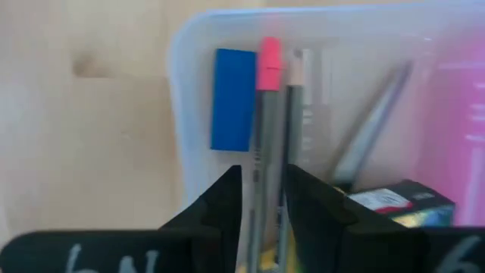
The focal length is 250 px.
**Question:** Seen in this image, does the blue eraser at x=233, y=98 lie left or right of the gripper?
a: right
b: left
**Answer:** b: left

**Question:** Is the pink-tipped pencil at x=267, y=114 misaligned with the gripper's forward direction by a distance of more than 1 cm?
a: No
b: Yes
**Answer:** b: Yes

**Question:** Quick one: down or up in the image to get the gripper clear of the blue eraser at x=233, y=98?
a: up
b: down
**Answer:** b: down

